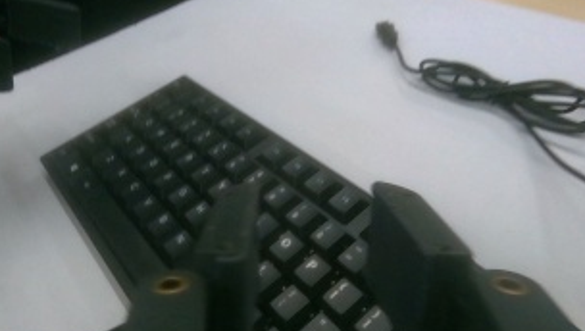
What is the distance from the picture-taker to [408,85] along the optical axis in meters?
0.329

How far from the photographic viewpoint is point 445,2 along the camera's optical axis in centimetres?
42.3

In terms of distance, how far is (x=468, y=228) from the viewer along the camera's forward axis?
22.6 centimetres

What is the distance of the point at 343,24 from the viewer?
16.38 inches

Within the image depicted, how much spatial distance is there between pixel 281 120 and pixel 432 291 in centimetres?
25.1

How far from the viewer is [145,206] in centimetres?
23.8

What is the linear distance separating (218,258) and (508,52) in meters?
0.347

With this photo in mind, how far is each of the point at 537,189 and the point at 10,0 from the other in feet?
1.026

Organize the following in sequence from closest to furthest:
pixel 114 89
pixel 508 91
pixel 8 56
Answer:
pixel 8 56
pixel 508 91
pixel 114 89

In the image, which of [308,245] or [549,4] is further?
[549,4]

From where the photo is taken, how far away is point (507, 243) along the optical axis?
0.217 meters

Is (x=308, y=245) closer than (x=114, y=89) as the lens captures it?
Yes

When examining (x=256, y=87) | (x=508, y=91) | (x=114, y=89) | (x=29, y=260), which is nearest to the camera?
(x=29, y=260)

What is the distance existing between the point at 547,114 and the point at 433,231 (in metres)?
0.238

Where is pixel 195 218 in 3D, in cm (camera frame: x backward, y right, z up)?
(-22.6, -5.3, -2.9)

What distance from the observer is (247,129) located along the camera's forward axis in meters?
0.273

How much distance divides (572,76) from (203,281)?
337 mm

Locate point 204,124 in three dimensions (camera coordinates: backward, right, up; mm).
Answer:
(-287, -60, 28)

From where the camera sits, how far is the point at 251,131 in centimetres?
27.2

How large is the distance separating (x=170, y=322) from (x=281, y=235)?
152mm

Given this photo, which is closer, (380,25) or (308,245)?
(308,245)

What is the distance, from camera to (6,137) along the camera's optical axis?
34.1 cm

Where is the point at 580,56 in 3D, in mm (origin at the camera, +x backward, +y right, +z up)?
(-330, 218, 82)
